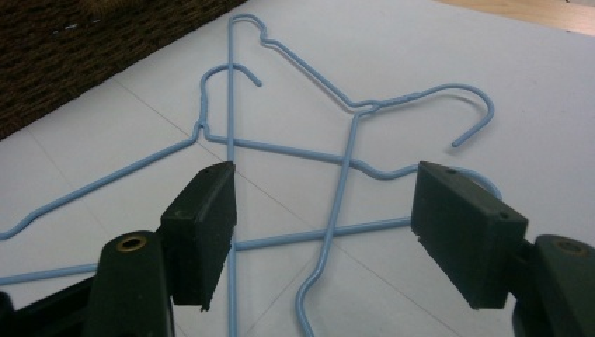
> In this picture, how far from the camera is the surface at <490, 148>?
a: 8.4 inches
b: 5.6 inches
a: 8.4 inches
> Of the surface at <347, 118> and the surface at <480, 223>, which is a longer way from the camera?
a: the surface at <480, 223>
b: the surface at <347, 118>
b: the surface at <347, 118>
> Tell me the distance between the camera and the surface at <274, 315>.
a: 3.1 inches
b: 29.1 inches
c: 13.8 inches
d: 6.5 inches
d: 6.5 inches
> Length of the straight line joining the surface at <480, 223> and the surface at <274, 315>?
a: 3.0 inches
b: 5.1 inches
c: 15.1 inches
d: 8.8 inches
b: 5.1 inches
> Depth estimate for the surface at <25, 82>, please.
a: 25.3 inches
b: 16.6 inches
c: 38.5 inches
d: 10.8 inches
d: 10.8 inches
